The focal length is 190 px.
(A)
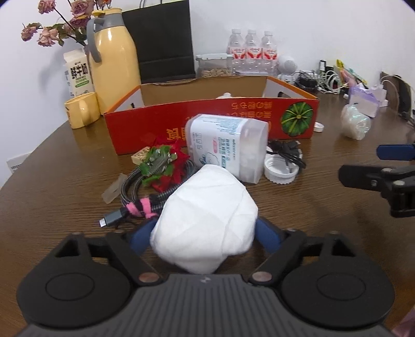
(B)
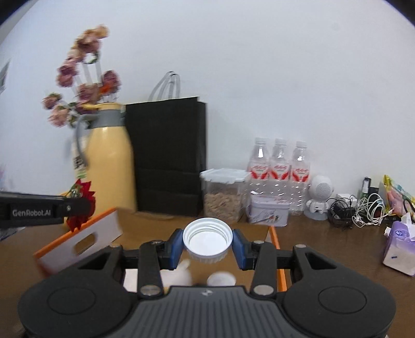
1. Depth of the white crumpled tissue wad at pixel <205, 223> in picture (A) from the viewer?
5.1 inches
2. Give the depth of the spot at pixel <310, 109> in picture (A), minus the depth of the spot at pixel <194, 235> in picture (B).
4.7 inches
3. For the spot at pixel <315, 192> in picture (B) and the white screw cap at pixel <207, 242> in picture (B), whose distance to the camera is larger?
the spot at pixel <315, 192> in picture (B)
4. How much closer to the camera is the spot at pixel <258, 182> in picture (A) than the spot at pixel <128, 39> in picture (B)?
13.2 inches
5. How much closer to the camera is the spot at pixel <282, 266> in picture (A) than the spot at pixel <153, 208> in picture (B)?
19.6 inches
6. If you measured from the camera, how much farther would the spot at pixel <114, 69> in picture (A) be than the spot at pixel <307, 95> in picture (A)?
5.2 inches
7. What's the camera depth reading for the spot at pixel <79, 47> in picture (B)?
11.7 inches
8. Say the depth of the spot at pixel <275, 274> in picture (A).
2.4 inches
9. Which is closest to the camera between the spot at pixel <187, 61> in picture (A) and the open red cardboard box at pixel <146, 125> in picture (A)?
the open red cardboard box at pixel <146, 125> in picture (A)
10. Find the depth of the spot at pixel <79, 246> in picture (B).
10.8 inches
